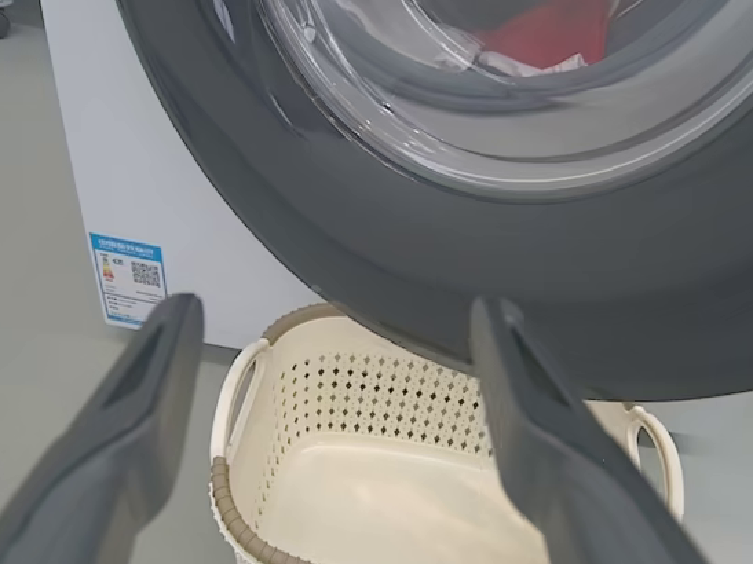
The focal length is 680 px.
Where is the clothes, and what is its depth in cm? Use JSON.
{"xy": [556, 17], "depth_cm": 45.9}
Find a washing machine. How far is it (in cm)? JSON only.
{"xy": [88, 136], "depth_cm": 52.6}
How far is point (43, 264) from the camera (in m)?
0.768
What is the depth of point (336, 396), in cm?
59.4
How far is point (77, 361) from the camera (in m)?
0.667
